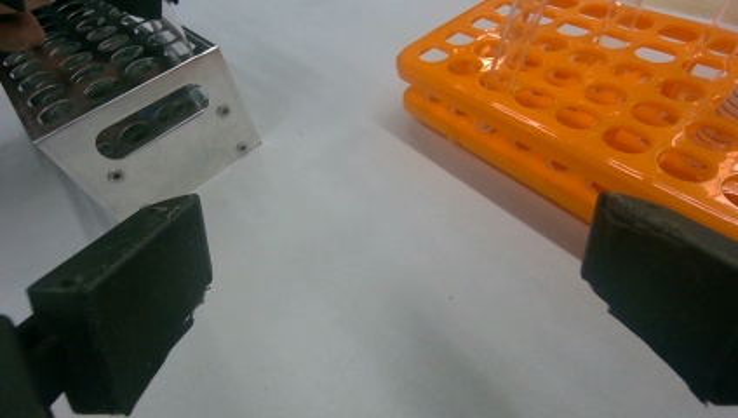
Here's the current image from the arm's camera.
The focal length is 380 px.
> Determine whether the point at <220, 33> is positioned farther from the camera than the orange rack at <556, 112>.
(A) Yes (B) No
A
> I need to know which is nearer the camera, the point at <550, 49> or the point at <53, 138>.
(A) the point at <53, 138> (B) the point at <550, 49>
A
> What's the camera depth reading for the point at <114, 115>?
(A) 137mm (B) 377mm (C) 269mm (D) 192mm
D
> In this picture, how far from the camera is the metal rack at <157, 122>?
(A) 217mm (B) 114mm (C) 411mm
A
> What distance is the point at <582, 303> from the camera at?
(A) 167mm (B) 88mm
A
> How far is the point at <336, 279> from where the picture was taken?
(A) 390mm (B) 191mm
B
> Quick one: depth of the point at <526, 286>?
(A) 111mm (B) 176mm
B
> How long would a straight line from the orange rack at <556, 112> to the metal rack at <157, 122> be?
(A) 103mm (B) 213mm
B
